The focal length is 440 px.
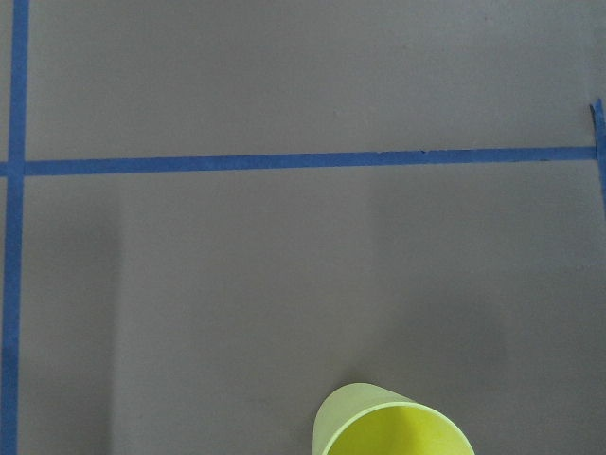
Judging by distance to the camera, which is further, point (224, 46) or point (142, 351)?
point (224, 46)

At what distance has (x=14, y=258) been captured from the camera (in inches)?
10.63

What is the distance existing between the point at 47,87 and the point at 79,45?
1.36 inches

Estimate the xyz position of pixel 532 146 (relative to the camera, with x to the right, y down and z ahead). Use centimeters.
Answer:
(16.3, -6.0, 31.3)

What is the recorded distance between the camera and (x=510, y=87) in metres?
0.318

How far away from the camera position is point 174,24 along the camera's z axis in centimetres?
29.9

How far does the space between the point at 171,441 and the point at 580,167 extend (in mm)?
331

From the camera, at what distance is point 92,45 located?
0.957 feet

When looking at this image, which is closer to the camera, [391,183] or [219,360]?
[219,360]

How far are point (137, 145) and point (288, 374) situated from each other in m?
0.176

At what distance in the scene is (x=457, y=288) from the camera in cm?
29.4

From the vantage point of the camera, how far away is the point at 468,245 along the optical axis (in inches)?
11.78

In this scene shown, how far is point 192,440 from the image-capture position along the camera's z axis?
26.6 cm

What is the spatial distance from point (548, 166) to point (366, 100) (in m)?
0.138

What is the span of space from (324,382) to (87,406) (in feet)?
0.470

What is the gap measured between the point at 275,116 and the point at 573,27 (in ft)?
0.776

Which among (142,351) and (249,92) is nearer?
(142,351)

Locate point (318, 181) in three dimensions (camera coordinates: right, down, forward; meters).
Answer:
(0.010, -0.032, 0.295)

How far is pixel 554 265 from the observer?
0.303 metres

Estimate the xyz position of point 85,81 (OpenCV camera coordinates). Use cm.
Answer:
(-14.3, -9.8, 28.8)

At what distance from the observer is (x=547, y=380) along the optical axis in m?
0.292
